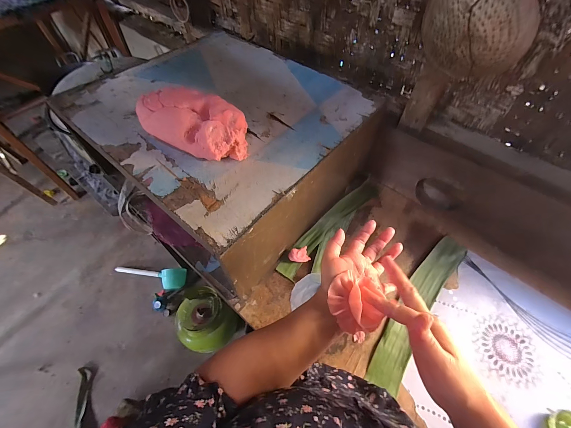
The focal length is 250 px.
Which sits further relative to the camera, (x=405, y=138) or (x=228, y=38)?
(x=228, y=38)

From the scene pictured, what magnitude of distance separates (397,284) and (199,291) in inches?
41.26

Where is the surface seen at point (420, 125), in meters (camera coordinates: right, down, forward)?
(0.349, -0.230, 0.652)

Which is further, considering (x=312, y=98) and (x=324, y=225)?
(x=324, y=225)

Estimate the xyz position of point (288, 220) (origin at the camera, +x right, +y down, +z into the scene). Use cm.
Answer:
(0.6, 1.4, 51.7)

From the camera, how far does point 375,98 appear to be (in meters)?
0.589

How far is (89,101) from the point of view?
22.53 inches

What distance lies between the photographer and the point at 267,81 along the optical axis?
0.640 m

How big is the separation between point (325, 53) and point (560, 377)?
99.1cm

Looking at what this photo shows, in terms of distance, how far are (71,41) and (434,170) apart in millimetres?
2805

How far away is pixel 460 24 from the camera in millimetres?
411

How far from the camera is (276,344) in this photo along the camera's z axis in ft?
0.983

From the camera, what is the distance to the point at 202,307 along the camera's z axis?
107.0 centimetres

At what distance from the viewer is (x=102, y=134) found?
1.683 ft

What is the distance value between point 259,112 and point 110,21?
1.316 meters

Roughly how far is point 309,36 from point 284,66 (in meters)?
0.239

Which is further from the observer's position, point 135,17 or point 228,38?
point 135,17

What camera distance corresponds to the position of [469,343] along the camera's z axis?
528 millimetres

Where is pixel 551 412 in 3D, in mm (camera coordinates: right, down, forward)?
(482, 359, 455)

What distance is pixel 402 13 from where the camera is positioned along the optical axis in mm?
623

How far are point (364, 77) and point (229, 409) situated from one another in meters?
0.885

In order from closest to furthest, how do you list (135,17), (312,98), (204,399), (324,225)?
(204,399), (312,98), (324,225), (135,17)

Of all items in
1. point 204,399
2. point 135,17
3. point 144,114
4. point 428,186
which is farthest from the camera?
point 135,17
